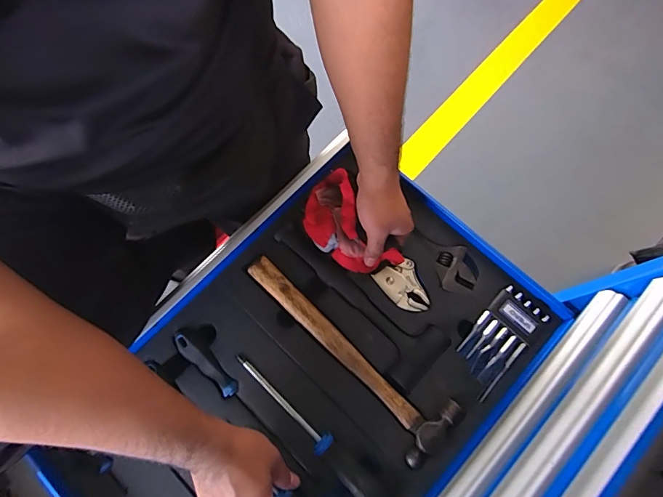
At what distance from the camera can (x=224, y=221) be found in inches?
24.48

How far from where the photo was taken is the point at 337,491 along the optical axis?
494 mm

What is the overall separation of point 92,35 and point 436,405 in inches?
20.13

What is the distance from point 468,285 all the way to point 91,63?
1.608 feet

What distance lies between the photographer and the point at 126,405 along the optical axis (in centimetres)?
32.7

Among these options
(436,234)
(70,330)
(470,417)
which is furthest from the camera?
(436,234)

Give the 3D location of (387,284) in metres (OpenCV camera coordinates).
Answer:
(0.079, 0.050, 0.572)

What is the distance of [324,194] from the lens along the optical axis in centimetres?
56.8

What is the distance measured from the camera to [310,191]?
1.921 ft

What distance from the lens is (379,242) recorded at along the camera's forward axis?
0.520m

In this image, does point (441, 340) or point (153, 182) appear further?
point (441, 340)

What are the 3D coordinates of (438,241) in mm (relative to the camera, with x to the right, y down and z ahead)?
(152, -10, 584)

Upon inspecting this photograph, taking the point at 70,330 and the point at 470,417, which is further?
the point at 470,417

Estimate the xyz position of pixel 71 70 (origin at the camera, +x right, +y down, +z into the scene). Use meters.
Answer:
(-0.159, -0.109, 0.251)

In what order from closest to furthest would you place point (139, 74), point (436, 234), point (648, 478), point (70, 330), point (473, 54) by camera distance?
point (648, 478)
point (139, 74)
point (70, 330)
point (436, 234)
point (473, 54)

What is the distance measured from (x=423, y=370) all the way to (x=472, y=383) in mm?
66

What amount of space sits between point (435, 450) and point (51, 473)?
0.460 m

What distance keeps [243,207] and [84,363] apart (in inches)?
12.80

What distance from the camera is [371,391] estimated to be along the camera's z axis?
0.531 metres

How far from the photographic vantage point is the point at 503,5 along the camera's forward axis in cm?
163.9

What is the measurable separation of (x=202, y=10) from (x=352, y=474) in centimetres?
50.1

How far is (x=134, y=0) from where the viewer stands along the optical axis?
23.4cm

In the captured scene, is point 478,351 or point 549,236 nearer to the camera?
point 478,351
